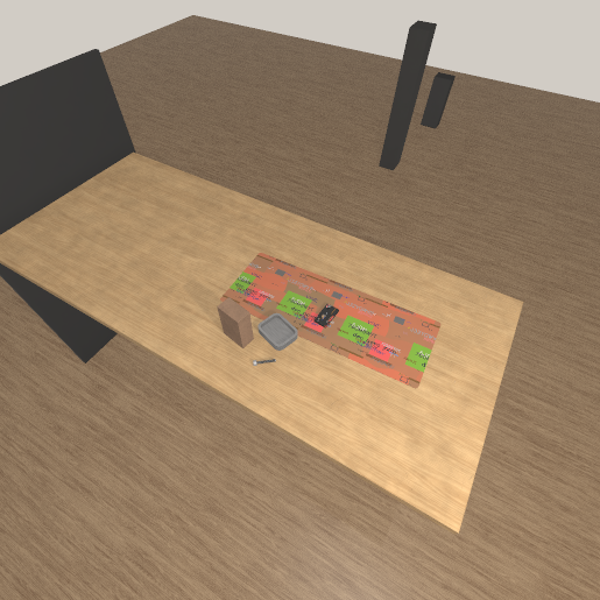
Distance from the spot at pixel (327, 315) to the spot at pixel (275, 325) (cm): 16
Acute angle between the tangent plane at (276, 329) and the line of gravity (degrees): 90
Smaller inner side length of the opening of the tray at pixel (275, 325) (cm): 7
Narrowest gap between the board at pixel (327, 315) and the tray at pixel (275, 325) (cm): 7
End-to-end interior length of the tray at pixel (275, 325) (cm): 9
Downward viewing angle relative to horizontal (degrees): 51
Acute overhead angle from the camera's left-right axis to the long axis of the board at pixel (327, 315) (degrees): 56
